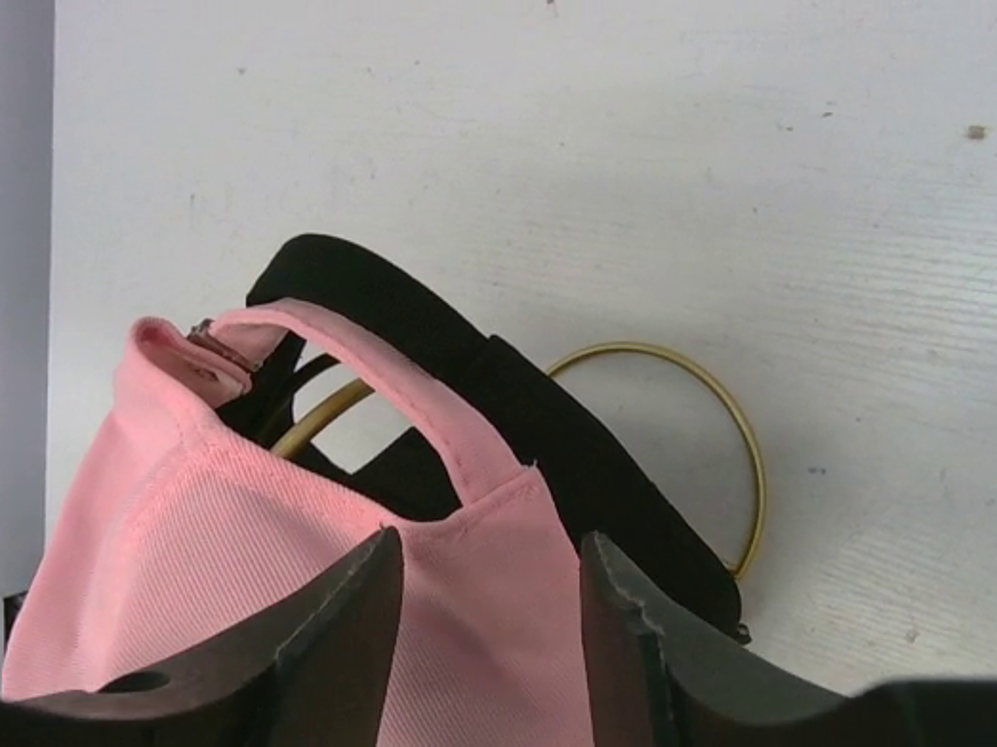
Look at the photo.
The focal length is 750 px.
From the pink fabric at (191,528), is the gripper toward the left or right edge of the image?
A. left B. right
B
Horizontally in the photo, is the path from the pink strap at (467,443) to the pink fabric at (191,528) to the right or to the left?
A. left B. right
A
Gripper fingertips to the black strap at (603,492), straight line: more than 10 cm?
A. Yes B. No
B
Does a forward move of 4 cm leave the gripper's fingertips short of the pink strap at (467,443)?
A. No B. Yes
A
